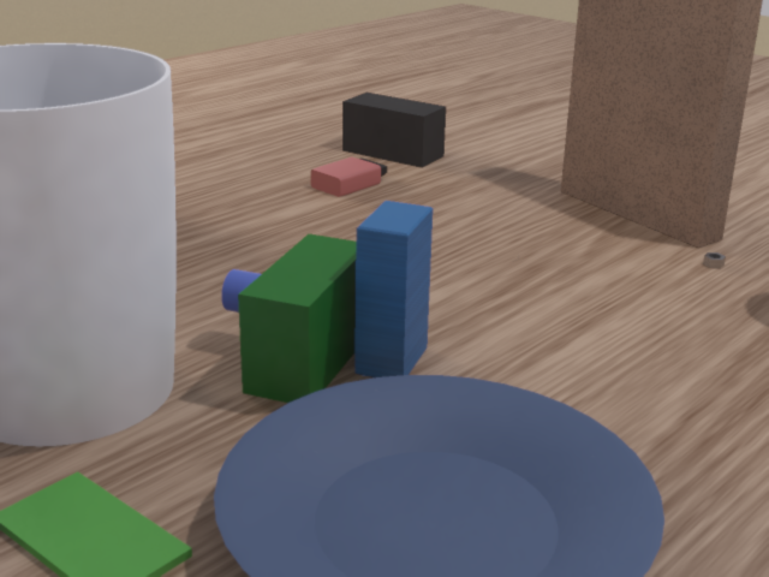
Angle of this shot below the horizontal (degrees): 25
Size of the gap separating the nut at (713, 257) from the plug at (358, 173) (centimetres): 20
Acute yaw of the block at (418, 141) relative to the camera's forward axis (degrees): 59
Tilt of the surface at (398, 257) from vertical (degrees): 0
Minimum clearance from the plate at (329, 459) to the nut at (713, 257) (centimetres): 20
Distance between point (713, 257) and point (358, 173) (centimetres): 21
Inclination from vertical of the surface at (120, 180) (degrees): 2
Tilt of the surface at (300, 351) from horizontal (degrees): 90
